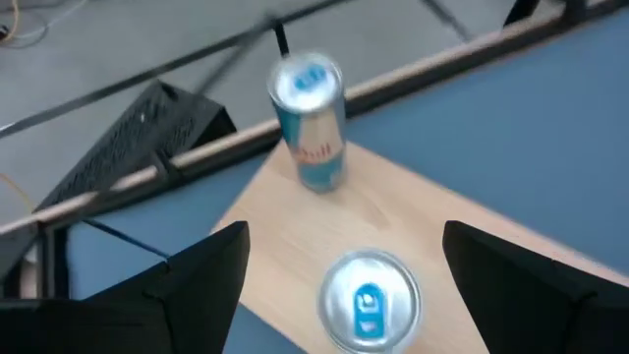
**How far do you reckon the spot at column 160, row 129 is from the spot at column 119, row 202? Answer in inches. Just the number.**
16.7

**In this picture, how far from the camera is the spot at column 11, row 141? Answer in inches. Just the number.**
62.0

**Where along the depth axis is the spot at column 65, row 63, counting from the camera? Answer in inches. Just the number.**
70.3

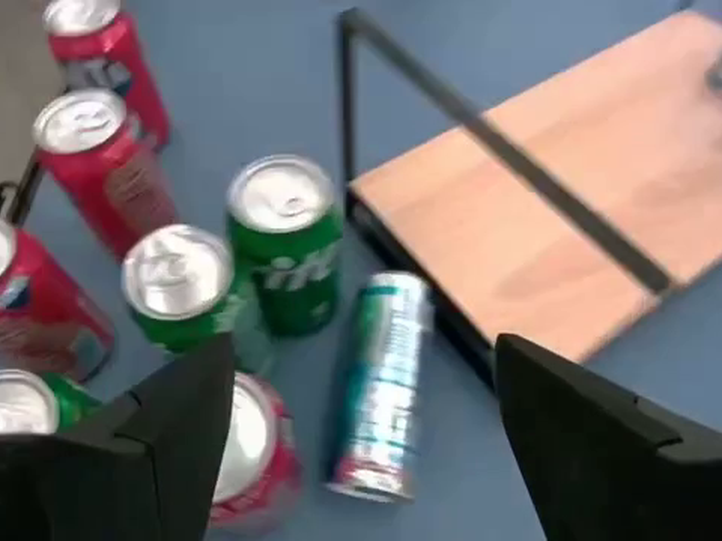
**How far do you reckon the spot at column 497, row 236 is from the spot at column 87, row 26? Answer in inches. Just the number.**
12.9

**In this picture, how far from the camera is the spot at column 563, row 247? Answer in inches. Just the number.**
13.5

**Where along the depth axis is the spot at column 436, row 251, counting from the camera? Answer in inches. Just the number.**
13.3

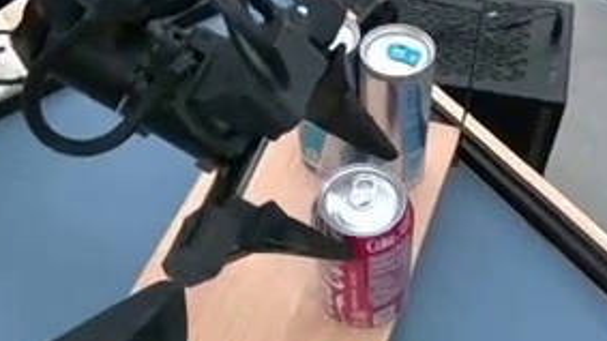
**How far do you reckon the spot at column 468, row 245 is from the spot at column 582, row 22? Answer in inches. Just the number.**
60.6

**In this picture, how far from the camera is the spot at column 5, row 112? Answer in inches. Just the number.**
28.8

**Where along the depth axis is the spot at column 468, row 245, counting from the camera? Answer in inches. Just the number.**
23.6

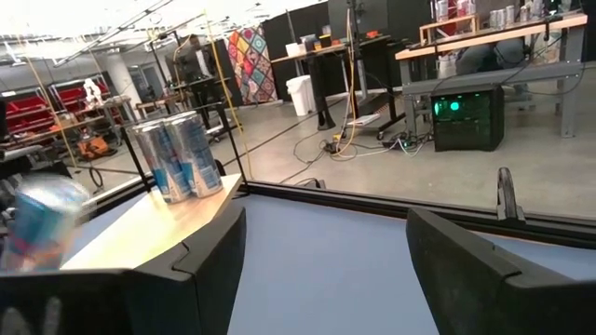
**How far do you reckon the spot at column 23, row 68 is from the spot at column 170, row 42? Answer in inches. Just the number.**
66.3

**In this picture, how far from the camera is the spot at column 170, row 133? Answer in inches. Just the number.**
18.4

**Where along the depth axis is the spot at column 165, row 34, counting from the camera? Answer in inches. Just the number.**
153.9

